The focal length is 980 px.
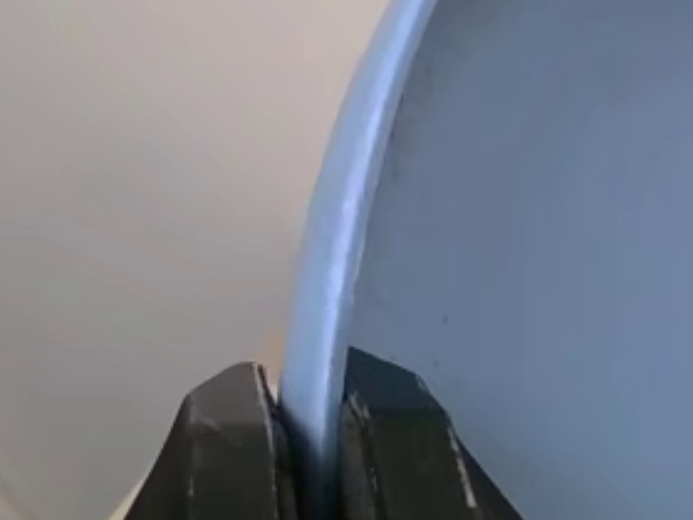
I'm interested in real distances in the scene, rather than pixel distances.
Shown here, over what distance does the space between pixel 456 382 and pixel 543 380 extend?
18mm

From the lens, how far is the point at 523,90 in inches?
5.24

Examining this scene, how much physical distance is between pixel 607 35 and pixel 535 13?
0.019 m

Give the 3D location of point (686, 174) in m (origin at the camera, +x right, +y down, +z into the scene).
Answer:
(0.052, -0.013, 0.164)

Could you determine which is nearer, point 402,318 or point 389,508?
point 389,508

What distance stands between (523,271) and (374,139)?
0.053m

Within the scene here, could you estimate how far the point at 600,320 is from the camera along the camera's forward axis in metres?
0.144

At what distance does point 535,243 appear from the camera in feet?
0.439

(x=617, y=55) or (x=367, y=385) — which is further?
(x=617, y=55)

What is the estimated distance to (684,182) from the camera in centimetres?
16.3

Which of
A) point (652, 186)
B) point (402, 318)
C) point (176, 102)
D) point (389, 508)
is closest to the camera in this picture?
point (389, 508)

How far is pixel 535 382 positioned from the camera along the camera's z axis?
0.131 m

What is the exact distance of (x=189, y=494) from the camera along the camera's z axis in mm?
69

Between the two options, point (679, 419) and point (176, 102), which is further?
point (176, 102)

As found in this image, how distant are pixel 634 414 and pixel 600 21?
56 mm

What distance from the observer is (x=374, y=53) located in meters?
0.089

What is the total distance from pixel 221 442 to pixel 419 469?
0.015m

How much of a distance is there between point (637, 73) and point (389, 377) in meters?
0.090

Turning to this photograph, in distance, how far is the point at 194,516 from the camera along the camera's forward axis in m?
0.067

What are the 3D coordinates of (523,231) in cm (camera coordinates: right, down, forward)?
(2.2, -0.4, 13.2)

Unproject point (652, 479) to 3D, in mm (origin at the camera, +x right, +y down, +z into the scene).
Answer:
(44, 32, 150)

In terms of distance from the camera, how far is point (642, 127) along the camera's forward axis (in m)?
0.156

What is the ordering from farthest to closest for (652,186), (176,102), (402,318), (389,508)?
1. (176,102)
2. (652,186)
3. (402,318)
4. (389,508)
